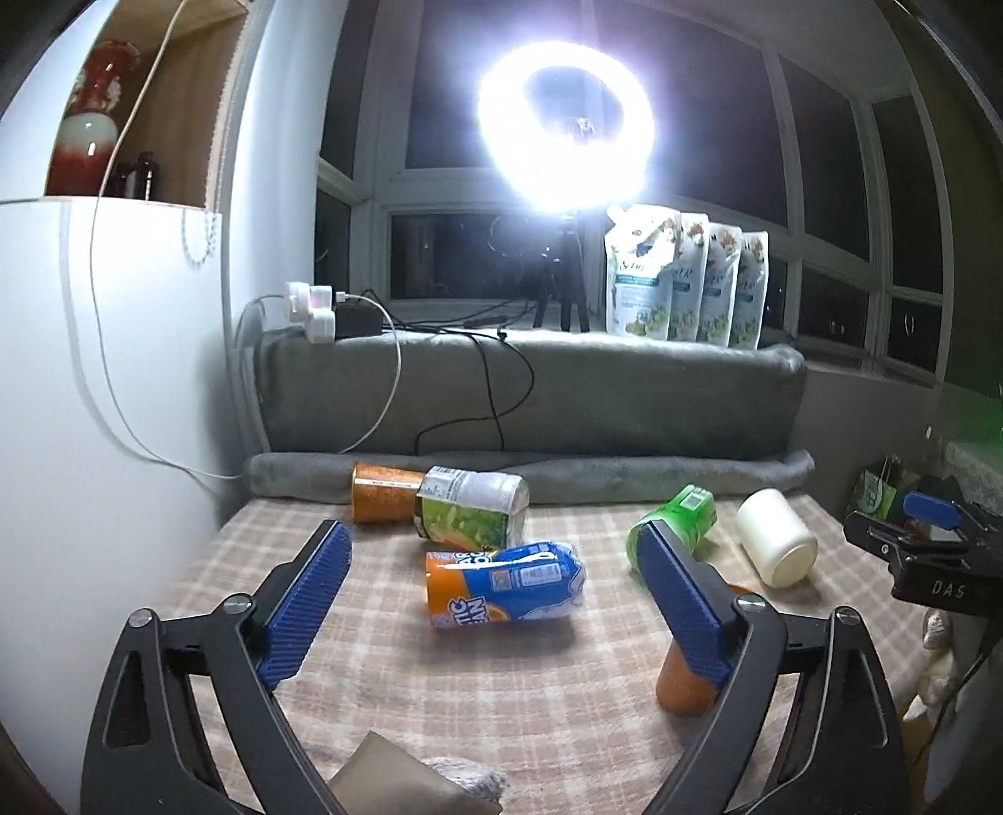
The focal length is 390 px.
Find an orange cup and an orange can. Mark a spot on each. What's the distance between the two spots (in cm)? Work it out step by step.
Orange cup: pixel (681, 691), depth ~ 18.1 cm
Orange can: pixel (384, 493), depth ~ 39.4 cm
Difference across the image ~ 25.7 cm
Depth difference = 39.4 - 18.1 = 21.3 cm
Total distance = sqrt(difference across the image**2 + depth difference**2) = sqrt(25.7**2 + 21.3**2) = 33.4 cm
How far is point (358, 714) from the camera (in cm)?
19.3
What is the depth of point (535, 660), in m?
0.254
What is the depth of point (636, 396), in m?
0.480
